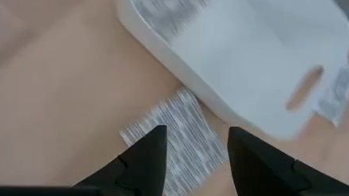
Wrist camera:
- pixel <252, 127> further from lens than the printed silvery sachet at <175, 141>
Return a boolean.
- False
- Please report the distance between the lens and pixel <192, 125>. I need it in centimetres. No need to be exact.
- 27 centimetres.
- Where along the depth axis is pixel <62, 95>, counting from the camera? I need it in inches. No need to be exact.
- 9 inches.
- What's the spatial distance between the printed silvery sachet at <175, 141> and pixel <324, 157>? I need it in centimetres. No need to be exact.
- 21 centimetres.
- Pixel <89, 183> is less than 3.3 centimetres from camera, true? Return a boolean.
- False
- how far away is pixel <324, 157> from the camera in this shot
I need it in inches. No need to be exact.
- 13 inches.
